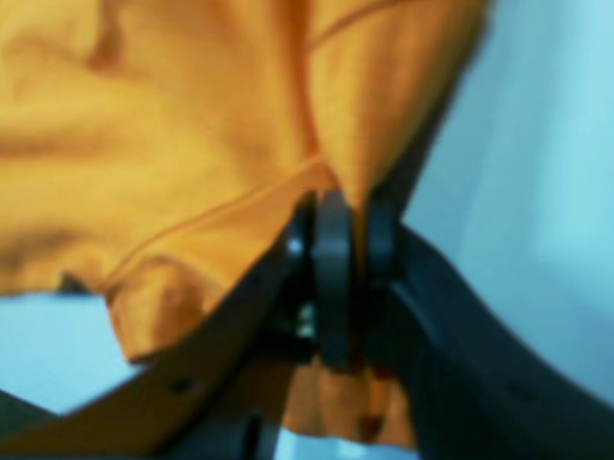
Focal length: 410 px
1. For this image, is the camera closer to the surface at [276, 33] or not, when compared with the surface at [590, 317]? Write 1 for yes and 0 for no.
0
2. What's the distance from my viewpoint to the t-shirt at pixel [91, 124] in cm? No need to be exact. Reply in plain English.
Roughly 18 centimetres from the viewpoint.
